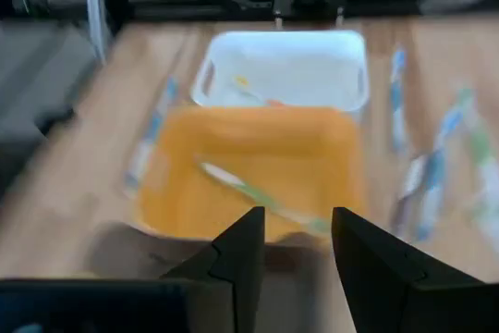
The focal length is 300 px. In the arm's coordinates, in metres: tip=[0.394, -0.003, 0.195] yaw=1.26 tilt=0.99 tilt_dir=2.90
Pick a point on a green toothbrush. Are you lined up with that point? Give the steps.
Green toothbrush: pixel (251, 193)
Spot straight below the gripper: (304, 318)
Error right in the picture ≈ -0.052 m
Error up in the picture ≈ 0.130 m
Picture right, in the arm's axes = (cos(yaw), sin(yaw)) = (cos(1.26), sin(1.26)) = (0.306, 0.952)
Picture up, in the arm's axes = (-sin(yaw), cos(yaw)) = (-0.952, 0.306)
Move = error right × picture right + error up × picture up = -0.052 × (0.306, 0.952) + 0.130 × (-0.952, 0.306) = (-0.140, -0.010) m
Goal = tip + move = (0.394, -0.003) + (-0.140, -0.010) = (0.254, -0.013) m
Distance to move = √((-0.140)² + (-0.010)²) = 0.140 m
Lined up (within 0.02 m)? 0.140 ≥ 0.02, so no
